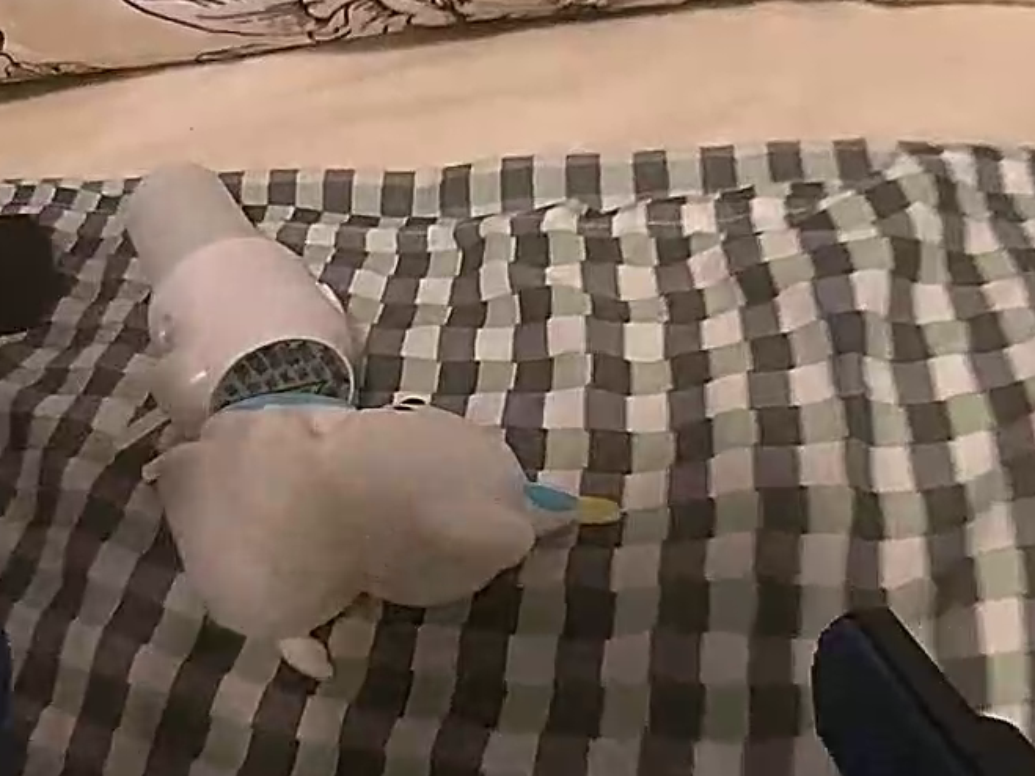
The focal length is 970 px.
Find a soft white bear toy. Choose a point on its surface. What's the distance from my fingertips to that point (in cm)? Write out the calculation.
Where the fingertips would meet: at (422, 594), depth ≈ 12.9 cm
Soft white bear toy: at (299, 508), depth ≈ 15.8 cm
Forward = object depth - fingertip depth = 15.8 - 12.9 = 2.9 cm
Right of the fingertips ≈ -2.0 cm
Down from the fingertips ≈ -0.7 cm
Distance = sqrt(forward^2 + right^2 + down^2) = sqrt(2.9^2 + (-2.0)^2 + (-0.7)^2) = 3.6 cm
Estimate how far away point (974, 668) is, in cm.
14.7
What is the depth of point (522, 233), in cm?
25.5
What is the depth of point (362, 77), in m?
0.347
